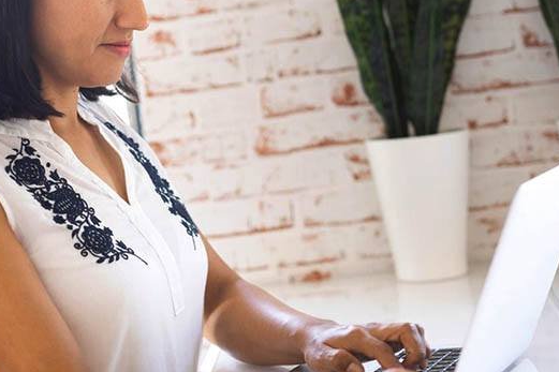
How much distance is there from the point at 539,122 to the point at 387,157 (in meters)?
0.47

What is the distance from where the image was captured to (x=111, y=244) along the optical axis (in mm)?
1501

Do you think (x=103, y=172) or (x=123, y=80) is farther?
(x=123, y=80)

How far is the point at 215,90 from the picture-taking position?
3.24m

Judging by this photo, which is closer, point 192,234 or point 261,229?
point 192,234

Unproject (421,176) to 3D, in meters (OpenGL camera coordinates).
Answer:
(0.35, 0.02, -3.05)

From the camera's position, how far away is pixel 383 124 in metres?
3.24

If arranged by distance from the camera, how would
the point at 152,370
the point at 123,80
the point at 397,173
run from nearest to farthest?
the point at 152,370 → the point at 123,80 → the point at 397,173

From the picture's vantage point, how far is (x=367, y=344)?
4.86 feet

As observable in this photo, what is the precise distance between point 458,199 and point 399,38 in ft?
1.44

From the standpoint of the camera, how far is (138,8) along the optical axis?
159cm

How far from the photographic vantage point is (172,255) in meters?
1.62

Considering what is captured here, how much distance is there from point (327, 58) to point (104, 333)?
1.86 m

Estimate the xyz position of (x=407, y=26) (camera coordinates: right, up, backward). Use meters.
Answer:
(0.33, 0.41, -3.10)

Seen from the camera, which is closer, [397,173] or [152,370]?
[152,370]

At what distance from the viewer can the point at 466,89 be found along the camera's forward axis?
325cm

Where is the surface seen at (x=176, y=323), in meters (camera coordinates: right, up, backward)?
(-0.14, -0.18, -1.60)

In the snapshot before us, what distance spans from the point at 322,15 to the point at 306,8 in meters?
0.05

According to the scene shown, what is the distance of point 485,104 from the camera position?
128 inches

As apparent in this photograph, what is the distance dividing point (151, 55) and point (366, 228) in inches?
29.5

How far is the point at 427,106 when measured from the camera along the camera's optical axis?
309cm

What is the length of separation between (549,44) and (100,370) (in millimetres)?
2046

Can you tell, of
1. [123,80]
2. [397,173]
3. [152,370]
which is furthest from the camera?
[397,173]
